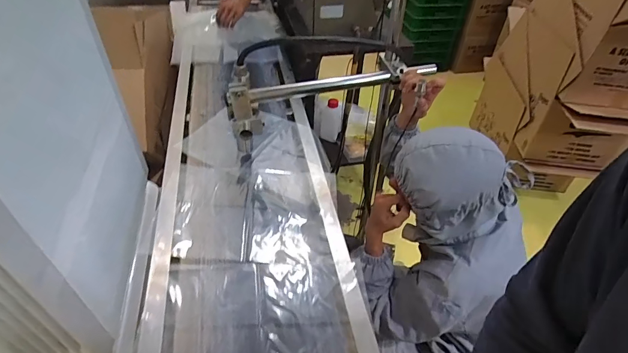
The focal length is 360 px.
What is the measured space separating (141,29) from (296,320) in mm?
1118

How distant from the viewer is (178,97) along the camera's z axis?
1137 millimetres

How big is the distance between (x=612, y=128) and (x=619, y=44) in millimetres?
340

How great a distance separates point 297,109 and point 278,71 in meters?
0.342

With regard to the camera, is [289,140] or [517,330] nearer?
[517,330]

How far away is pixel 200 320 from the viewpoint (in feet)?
2.148

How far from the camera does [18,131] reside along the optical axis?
0.670 m

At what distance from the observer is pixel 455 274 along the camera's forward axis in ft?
2.291

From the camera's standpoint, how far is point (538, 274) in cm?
33.6

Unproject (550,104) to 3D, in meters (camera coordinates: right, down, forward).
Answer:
(0.929, -0.282, 1.424)

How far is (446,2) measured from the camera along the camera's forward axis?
8.155ft

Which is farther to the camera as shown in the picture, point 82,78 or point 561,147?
point 561,147

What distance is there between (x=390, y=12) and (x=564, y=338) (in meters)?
1.195

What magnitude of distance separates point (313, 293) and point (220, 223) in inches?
10.73

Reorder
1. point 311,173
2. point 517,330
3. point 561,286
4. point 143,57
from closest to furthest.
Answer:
1. point 561,286
2. point 517,330
3. point 311,173
4. point 143,57

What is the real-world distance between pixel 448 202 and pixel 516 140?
1400mm

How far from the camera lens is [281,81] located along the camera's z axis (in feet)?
4.681

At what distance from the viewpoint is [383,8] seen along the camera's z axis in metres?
1.260

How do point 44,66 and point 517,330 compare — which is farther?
point 44,66

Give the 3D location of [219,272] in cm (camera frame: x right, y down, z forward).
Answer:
(-19.2, 19.6, 73.6)

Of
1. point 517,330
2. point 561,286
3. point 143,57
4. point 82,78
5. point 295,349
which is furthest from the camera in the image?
point 143,57

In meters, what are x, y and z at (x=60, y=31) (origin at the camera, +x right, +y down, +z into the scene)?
(-0.477, -0.273, 0.682)

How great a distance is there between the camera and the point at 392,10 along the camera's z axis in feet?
4.114
